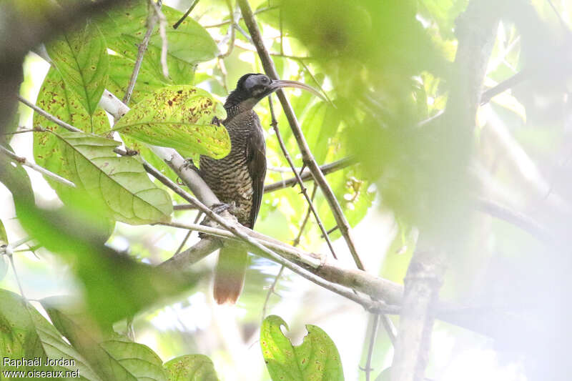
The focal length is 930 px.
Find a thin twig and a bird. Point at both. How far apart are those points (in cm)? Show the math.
Thin twig: at (298, 178), depth ≈ 97.7 cm
Bird: at (242, 174), depth ≈ 127.5 cm
Difference in the image plane ≈ 7.4 cm
Depth difference = 127.5 − 97.7 = 29.8 cm
Straight-line distance = √(difference in the image plane² + depth difference²) = √(7.4² + 29.8²) = 30.7 cm
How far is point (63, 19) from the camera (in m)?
0.585
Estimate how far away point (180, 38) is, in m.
0.892
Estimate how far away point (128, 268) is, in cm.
61.7
